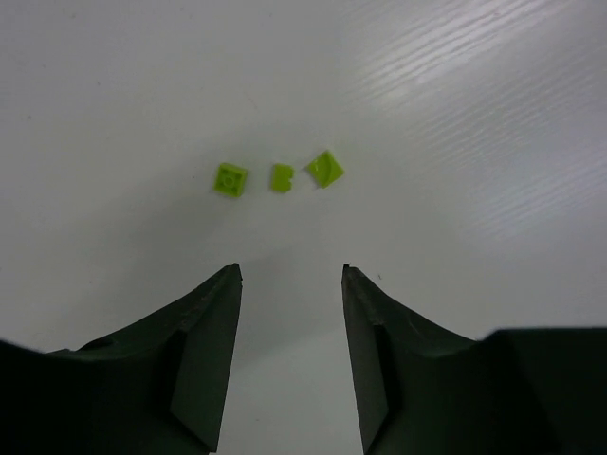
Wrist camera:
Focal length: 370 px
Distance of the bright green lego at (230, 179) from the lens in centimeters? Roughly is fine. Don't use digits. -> twenty-two centimetres
